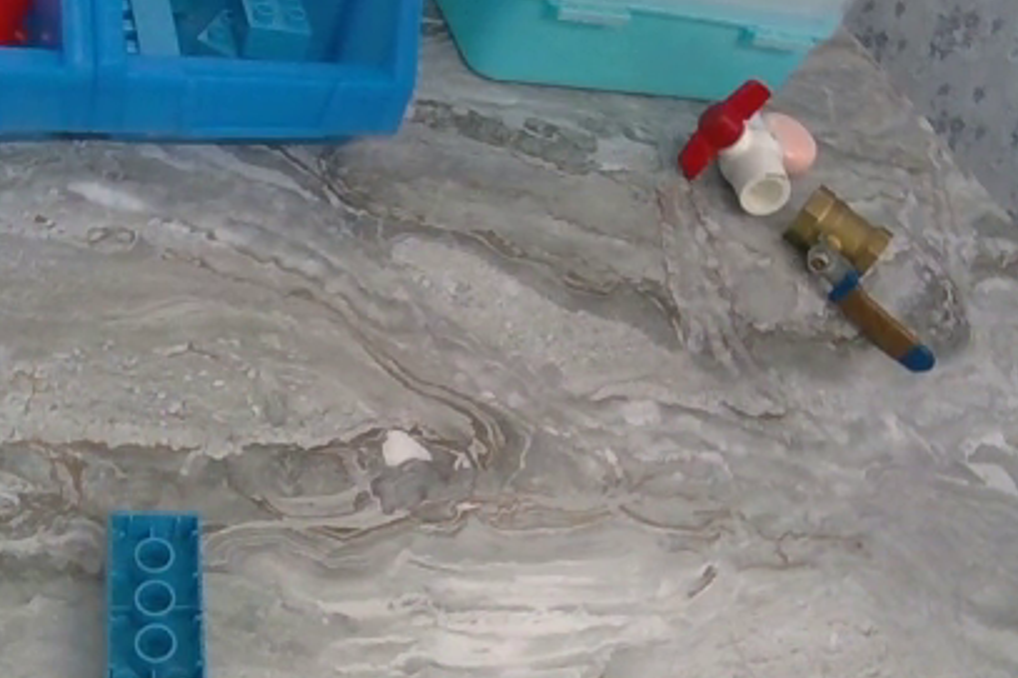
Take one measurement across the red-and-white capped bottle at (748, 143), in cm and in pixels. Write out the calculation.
Physical size ≈ 5.8 cm
Edge pixels: (701, 116), (783, 164)
Apparent size = √((783 - 701)² + (164 - 116)²) = 95 px
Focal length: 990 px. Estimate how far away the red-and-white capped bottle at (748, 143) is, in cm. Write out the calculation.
Depth = focal length · physical size / apparent size = 990 · 5.8 / 95 = 60.4 cm
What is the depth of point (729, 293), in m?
0.573
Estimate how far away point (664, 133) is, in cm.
64.4
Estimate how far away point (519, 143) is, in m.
0.582
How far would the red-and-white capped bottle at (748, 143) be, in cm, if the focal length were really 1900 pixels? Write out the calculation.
Depth = focal length · physical size / apparent size = 1900 · 5.8 / 95 = 116.0 cm
